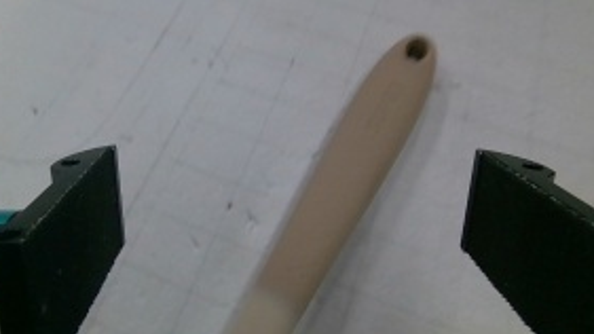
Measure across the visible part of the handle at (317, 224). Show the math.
Real size ~ 2.0 cm
Endpoints: (290, 209), (345, 240)
Size in pixels = sqrt((345 - 290)**2 + (240 - 209)**2) = 63 px
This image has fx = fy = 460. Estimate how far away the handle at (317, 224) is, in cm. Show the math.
Distance from the camera = focal length * real size / size in pixels = 460 * 2.0 / 63 = 14.6 cm
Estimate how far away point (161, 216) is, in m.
0.156
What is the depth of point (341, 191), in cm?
14.8
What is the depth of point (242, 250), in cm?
15.1
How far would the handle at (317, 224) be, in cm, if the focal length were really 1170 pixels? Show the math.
Distance from the camera = focal length * real size / size in pixels = 1170 * 2.0 / 63 = 37.1 cm
